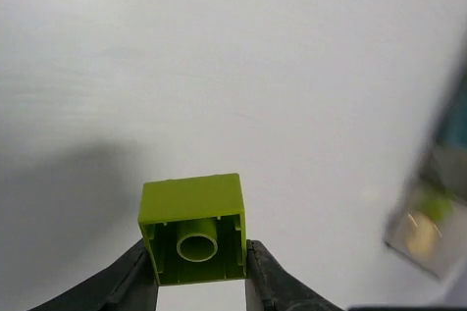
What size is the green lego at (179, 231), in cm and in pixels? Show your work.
Actual size: about 3.3 cm
Edge pixels: (144, 235), (244, 225)
Size in the image = sqrt((244 - 144)^2 + (235 - 225)^2) = 100 px
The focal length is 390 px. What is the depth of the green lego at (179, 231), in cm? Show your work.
Depth = focal length * actual size / size in the image = 390 * 3.3 / 100 = 12.9 cm
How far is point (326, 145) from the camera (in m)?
0.26
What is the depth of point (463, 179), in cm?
32.3
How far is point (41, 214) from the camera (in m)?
0.16
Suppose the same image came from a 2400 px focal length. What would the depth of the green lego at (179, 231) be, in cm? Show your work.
Depth = focal length * actual size / size in the image = 2400 * 3.3 / 100 = 79.2 cm
